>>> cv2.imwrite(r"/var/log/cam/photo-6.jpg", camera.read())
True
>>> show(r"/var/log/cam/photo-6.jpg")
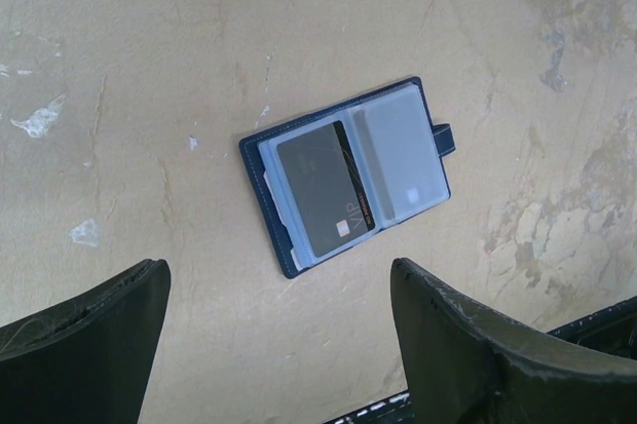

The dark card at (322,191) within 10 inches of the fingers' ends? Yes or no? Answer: yes
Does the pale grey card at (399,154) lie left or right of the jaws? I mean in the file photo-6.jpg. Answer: right
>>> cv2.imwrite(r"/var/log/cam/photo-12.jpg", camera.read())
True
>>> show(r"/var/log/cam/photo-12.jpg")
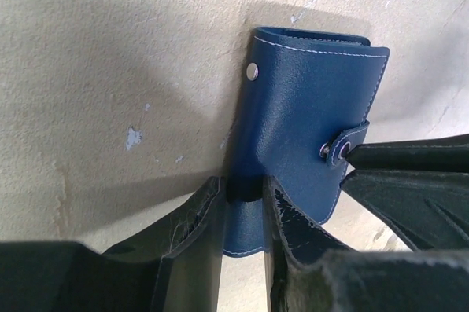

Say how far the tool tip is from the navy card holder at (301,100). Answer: 1.7 inches
